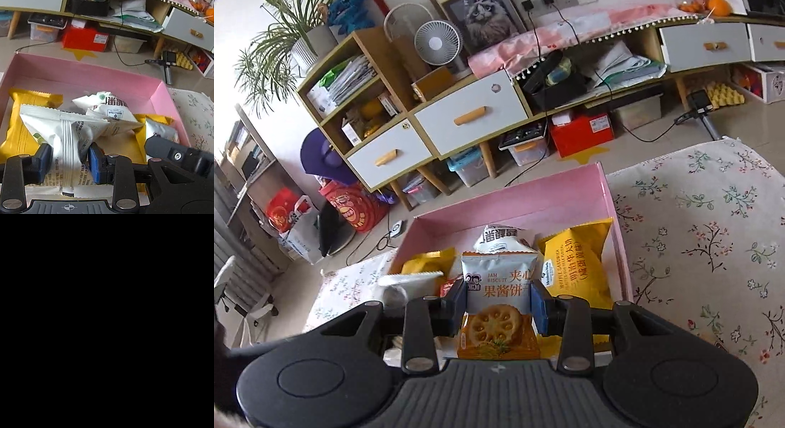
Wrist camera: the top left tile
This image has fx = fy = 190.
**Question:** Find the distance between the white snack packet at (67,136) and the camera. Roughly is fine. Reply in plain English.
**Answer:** About 13 centimeters.

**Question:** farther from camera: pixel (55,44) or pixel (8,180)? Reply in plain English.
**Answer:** Pixel (55,44) is further away.

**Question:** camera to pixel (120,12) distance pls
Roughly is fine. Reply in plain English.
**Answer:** It's roughly 90 centimeters from the lens.

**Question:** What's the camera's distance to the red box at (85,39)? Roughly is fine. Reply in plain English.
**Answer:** 95 centimeters or so.

